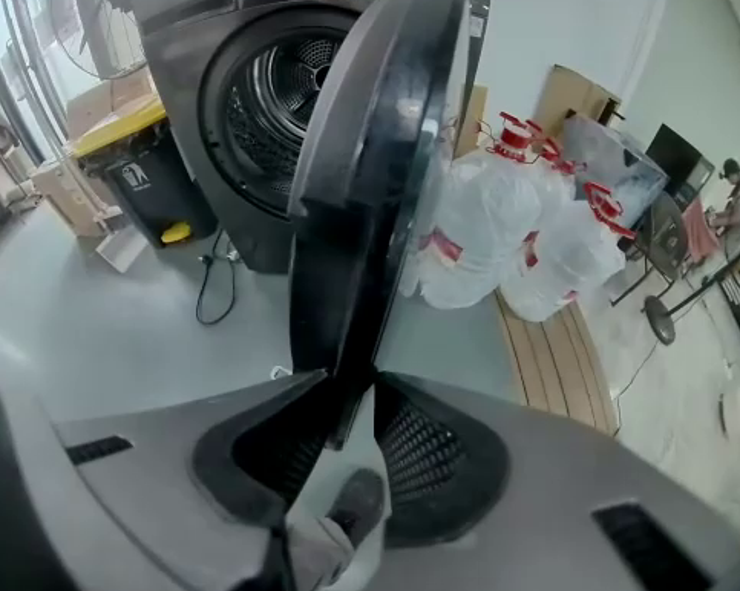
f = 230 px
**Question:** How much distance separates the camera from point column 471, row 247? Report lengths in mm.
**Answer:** 546 millimeters

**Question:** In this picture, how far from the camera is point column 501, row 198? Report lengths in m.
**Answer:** 0.431 meters

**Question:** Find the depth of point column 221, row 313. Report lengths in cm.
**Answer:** 69.2 centimeters

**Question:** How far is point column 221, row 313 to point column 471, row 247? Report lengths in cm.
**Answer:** 77.9 centimeters

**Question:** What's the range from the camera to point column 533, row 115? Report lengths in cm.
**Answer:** 94.4 centimeters

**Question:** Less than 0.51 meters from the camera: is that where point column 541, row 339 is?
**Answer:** no

